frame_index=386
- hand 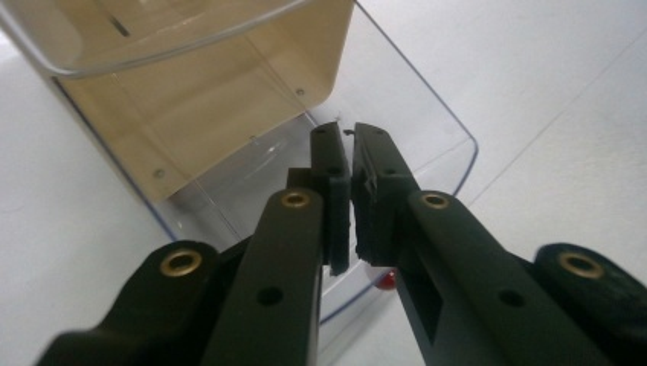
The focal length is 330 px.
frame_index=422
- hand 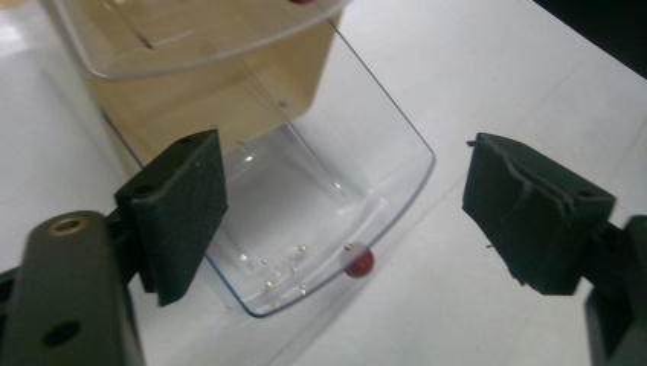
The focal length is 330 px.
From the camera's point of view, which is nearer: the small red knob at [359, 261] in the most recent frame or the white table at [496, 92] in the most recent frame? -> small red knob
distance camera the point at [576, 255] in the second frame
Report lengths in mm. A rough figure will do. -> 73
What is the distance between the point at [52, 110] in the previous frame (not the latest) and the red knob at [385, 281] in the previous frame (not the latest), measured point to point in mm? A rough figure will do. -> 210
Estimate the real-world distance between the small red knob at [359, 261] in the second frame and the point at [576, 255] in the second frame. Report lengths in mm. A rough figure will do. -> 100
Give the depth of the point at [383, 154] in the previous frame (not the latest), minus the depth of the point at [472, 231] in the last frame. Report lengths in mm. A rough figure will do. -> -139
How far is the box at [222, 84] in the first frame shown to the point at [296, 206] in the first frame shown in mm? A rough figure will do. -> 146
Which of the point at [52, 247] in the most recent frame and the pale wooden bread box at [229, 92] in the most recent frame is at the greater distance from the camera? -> pale wooden bread box at [229, 92] in the most recent frame
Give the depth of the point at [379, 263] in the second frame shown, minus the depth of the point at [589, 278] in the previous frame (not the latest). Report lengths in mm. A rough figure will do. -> 145
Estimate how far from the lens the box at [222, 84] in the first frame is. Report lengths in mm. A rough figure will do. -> 198
